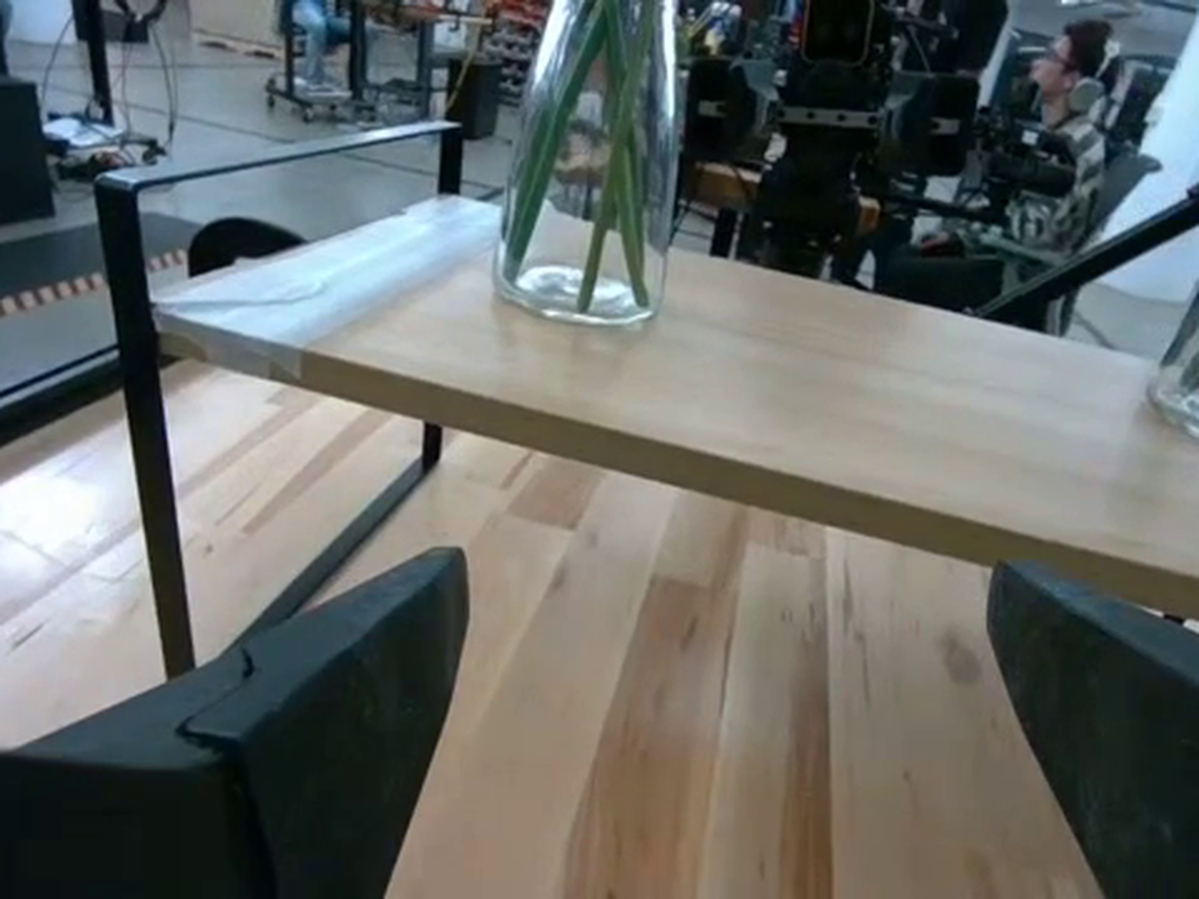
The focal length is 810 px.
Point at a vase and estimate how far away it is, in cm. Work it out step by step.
Location: (588, 223)
Edges: (518, 147), (674, 169)
Span in pixels = √((674 - 518)² + (169 - 147)²) = 158 px
Physical span ≈ 5.0 cm
Depth = focal length × physical span / span in pixels = 810 × 5.0 / 158 = 25.6 cm
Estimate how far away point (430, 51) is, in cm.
507.1
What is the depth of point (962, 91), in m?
0.528
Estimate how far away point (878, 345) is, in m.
0.291
